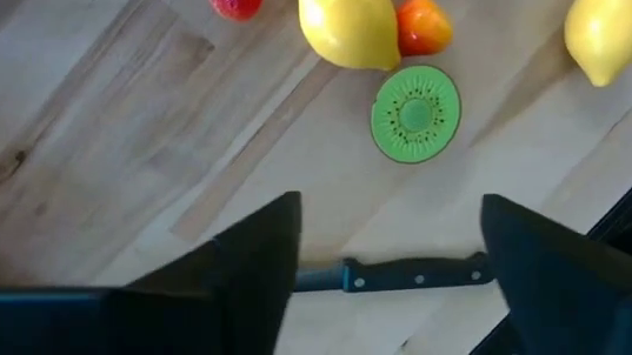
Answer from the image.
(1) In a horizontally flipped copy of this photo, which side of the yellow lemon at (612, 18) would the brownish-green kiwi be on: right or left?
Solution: right
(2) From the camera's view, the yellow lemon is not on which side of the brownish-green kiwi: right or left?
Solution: left
